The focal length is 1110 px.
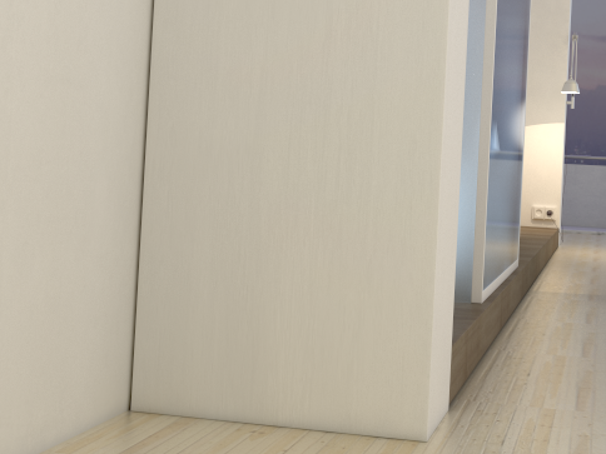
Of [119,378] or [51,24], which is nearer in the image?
[51,24]

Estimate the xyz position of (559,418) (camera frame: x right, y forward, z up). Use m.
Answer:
(0.65, 2.83, -0.49)

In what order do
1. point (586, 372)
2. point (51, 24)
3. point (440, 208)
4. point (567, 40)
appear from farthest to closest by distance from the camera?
point (567, 40), point (586, 372), point (440, 208), point (51, 24)

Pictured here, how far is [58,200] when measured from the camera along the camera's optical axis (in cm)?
230

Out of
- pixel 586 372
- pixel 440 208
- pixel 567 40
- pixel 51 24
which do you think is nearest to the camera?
pixel 51 24

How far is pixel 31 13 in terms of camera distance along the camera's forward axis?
2.14 metres

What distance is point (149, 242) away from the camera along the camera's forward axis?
8.82 feet

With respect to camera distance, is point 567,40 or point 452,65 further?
point 567,40

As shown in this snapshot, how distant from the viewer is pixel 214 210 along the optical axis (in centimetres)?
264

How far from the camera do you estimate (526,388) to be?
126 inches

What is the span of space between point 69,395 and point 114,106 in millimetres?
639

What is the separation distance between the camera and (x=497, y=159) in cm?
411

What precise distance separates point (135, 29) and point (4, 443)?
981 mm

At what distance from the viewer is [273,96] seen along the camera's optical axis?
259 centimetres

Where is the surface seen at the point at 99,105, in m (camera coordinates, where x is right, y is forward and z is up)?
(-0.44, 2.45, 0.27)

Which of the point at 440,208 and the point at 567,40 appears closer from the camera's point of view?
the point at 440,208

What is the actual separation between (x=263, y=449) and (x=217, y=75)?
87 cm

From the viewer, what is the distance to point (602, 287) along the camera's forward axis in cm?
627

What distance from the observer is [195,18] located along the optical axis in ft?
8.65

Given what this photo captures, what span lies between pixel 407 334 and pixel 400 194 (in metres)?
0.32

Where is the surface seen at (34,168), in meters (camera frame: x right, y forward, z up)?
(-0.52, 2.20, 0.12)

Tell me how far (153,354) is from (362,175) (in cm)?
66

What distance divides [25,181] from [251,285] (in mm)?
655
